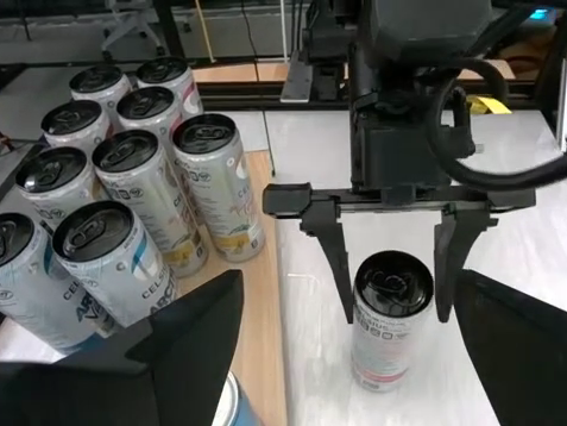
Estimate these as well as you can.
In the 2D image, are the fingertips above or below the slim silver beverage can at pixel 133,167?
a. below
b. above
a.
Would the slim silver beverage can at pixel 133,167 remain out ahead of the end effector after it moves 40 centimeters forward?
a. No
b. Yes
a.
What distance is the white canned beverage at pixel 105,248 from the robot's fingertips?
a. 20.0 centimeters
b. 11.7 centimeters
a.
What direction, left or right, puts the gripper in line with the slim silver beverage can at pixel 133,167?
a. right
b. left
b.
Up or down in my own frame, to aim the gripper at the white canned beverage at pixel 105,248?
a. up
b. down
b.
